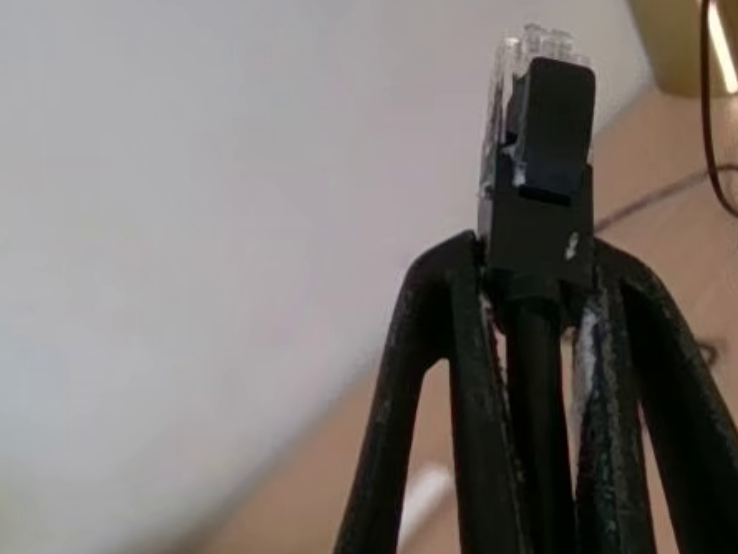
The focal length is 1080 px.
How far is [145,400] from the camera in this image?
52.0 centimetres

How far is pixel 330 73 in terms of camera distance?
22.96 inches

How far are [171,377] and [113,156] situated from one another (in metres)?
0.108

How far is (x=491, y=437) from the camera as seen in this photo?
0.094m

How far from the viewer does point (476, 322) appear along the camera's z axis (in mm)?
106

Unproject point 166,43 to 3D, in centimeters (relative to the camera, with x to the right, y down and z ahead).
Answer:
(-9.5, -11.0, 52.2)

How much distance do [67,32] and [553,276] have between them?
0.426 meters

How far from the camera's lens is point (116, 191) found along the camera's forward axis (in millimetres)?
509

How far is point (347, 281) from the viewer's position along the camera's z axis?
0.594 meters

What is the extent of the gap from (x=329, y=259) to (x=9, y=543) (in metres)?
0.214

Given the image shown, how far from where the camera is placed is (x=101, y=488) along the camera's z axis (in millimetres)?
508

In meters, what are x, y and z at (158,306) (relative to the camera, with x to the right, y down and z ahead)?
(-0.100, 0.014, 0.524)

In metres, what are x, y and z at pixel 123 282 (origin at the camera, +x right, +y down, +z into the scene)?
(-0.114, 0.003, 0.512)

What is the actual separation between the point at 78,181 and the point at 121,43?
0.221 feet

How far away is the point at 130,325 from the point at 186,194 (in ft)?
0.227

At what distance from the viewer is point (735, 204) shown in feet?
1.875

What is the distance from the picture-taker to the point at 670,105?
69.9 cm

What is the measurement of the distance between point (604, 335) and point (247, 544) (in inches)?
17.31
